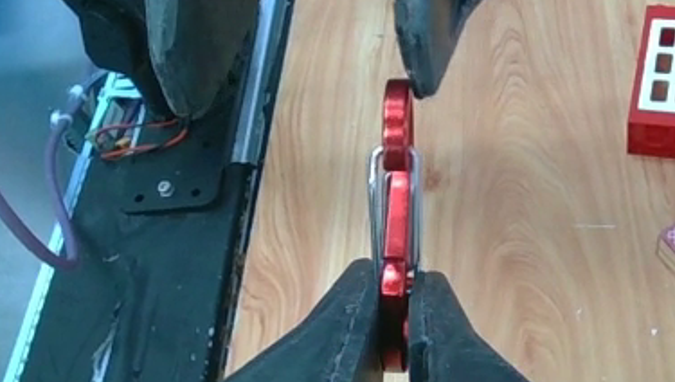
**Question:** Roughly how far is point <432, 159> from point <454, 280> in the actual scene? Round it.
**Answer:** About 3 inches.

**Question:** Point <387, 242> is how far from point <512, 42>? Round it.
**Answer:** About 17 inches.

**Question:** Where along the depth axis is point <454, 280>, counting from the camera? Round it.
**Answer:** About 17 inches.

